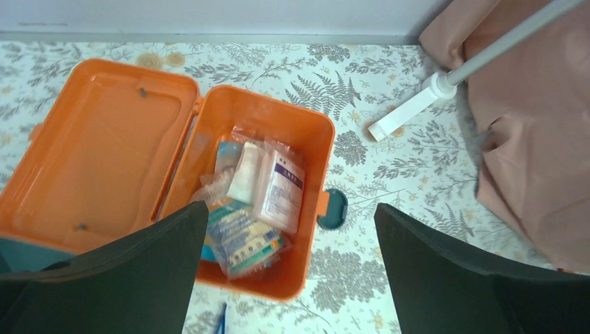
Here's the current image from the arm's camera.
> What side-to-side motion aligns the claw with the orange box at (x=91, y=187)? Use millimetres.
left by 220 mm
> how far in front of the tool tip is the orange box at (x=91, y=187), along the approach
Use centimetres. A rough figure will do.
11 cm
